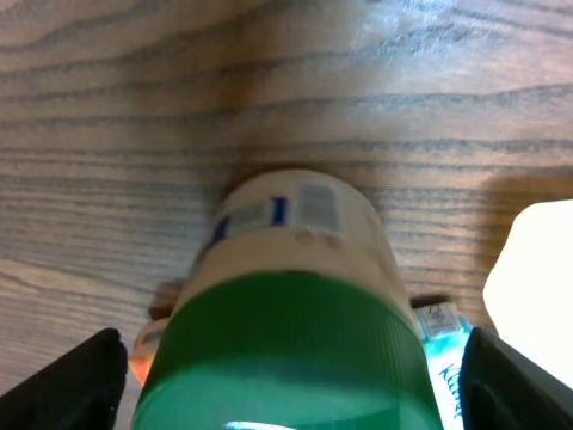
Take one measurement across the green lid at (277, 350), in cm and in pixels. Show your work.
Real size ≈ 5.3 cm
Opposite edges: (158, 350), (421, 350)
Size in the image = 421 - 158 = 263 px
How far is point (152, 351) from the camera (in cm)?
15.5
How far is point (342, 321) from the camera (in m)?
0.07
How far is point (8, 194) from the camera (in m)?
0.15
